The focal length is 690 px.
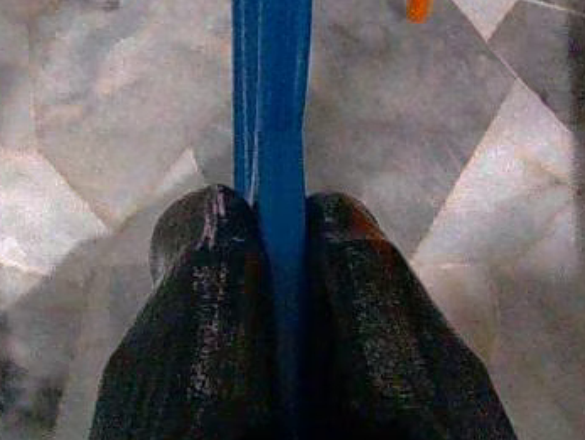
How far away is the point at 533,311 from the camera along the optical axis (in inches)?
29.22

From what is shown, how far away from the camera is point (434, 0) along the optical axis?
0.90 meters

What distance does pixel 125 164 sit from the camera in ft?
2.52

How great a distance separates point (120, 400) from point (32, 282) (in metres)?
0.69

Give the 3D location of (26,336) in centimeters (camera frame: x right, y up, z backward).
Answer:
(-27.4, -12.0, -67.7)

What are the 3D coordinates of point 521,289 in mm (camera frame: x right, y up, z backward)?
(240, -73, -752)

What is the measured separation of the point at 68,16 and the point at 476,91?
519 mm

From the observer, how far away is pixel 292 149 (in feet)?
0.25

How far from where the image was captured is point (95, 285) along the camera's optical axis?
708mm

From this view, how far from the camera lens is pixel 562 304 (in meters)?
0.75

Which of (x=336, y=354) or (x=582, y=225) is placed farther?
(x=582, y=225)

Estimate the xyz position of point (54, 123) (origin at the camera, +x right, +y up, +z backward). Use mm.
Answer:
(-283, 114, -783)

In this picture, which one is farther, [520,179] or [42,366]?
[520,179]

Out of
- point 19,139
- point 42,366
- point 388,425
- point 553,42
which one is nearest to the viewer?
point 388,425

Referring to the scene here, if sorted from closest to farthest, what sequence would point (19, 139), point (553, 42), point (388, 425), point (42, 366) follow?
point (388, 425) → point (42, 366) → point (19, 139) → point (553, 42)

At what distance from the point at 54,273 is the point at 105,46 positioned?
30.3cm

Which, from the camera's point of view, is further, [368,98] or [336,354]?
[368,98]

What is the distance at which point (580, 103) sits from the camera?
0.86 metres

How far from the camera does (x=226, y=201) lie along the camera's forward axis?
87mm

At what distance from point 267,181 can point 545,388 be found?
70.1 cm

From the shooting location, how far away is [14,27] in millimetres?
830

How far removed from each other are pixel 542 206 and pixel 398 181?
161 millimetres

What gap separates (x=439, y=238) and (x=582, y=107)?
26.2 centimetres
